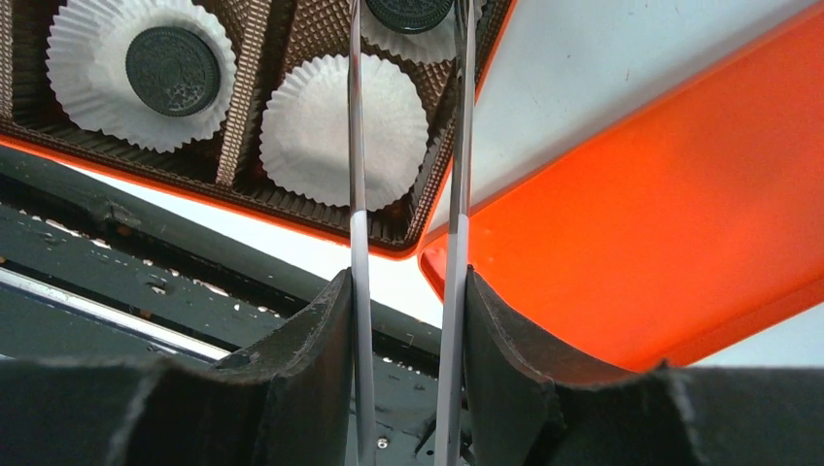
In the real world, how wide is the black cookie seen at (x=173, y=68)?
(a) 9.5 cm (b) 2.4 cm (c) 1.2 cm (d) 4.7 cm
(d)

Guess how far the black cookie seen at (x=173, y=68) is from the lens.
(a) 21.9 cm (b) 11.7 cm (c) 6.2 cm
(a)

